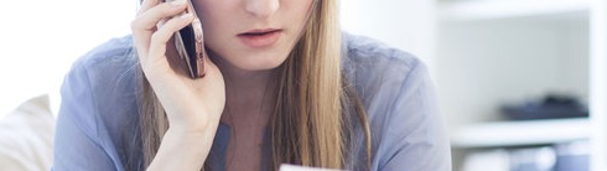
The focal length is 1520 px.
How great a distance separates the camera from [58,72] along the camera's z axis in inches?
123

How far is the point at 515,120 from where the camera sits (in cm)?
396

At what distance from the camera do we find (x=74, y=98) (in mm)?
1473

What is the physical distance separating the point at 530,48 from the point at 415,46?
0.54 meters

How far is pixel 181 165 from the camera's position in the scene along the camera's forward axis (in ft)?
4.36

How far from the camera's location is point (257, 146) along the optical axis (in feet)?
5.01

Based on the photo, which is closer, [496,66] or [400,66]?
[400,66]

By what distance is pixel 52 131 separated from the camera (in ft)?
6.45

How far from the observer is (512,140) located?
12.5 ft

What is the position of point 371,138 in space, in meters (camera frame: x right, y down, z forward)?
(0.07, 0.05, 1.49)

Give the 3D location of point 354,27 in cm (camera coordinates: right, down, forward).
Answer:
(12, -14, 364)

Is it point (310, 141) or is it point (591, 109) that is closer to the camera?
point (310, 141)

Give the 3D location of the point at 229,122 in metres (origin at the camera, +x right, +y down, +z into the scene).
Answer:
(-0.07, 0.04, 1.53)

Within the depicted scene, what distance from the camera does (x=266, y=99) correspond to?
4.99 feet

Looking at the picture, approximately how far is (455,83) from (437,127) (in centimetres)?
252

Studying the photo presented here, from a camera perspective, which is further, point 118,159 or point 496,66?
point 496,66

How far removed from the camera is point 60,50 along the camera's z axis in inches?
123

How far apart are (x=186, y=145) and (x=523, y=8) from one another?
2457 millimetres

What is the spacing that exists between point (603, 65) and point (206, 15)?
7.56 ft

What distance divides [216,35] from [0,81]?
1.75 metres

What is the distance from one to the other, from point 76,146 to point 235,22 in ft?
0.70
